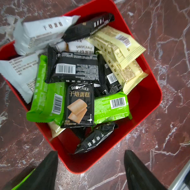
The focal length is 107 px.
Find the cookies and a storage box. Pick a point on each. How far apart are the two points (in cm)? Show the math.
Cookies: pixel (79, 105), depth ≈ 15.8 cm
Storage box: pixel (151, 105), depth ≈ 18.5 cm
Offset in the image plane ≈ 12.2 cm
Depth offset = 18.5 − 15.8 = 2.7 cm
Straight-line distance = √(offset in the image plane² + depth offset²) = √(12.2² + 2.7²) = 12.5 cm
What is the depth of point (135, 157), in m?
0.08
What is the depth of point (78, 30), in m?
0.15
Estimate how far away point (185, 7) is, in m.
0.27
